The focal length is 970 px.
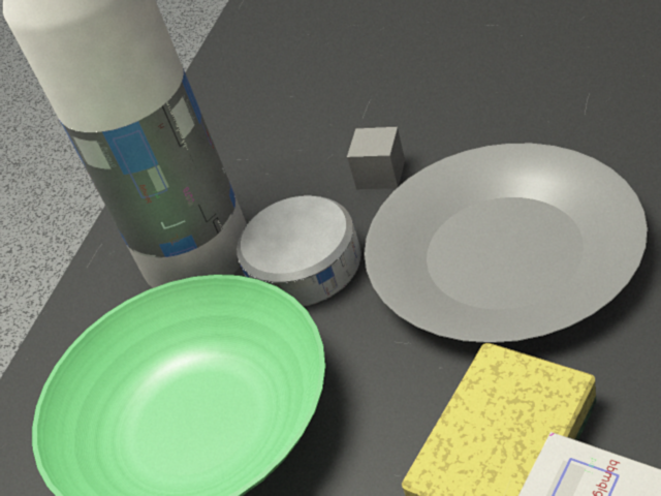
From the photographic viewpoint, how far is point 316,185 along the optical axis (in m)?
0.772

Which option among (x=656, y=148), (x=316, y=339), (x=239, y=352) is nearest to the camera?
(x=316, y=339)

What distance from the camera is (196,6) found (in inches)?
106.17

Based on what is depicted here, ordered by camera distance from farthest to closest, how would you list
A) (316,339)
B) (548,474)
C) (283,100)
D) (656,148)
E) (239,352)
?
(283,100) → (656,148) → (239,352) → (316,339) → (548,474)

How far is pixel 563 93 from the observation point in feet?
2.561

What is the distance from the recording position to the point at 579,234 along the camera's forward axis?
0.663m

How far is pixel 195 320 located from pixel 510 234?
0.743ft

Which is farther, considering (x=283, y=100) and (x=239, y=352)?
(x=283, y=100)

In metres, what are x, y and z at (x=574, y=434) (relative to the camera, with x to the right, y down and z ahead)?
(0.137, 0.105, 0.546)

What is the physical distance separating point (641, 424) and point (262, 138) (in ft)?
1.354

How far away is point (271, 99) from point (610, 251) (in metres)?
0.361

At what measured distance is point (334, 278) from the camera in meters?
0.669

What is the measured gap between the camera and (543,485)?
0.470 m

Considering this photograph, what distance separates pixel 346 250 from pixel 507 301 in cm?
11.4

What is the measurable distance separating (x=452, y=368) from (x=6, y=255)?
5.533ft

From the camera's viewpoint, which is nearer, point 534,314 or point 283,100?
point 534,314

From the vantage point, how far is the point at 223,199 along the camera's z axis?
0.694 m

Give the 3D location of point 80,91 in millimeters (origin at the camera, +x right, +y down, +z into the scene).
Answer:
(-152, -95, 593)

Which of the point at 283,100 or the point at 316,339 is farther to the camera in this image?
the point at 283,100

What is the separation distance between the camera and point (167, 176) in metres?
0.646

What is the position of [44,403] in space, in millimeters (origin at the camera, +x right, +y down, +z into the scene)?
(-182, 99, 621)

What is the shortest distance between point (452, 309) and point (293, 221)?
0.441 feet

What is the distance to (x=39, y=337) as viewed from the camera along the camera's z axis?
0.723 m
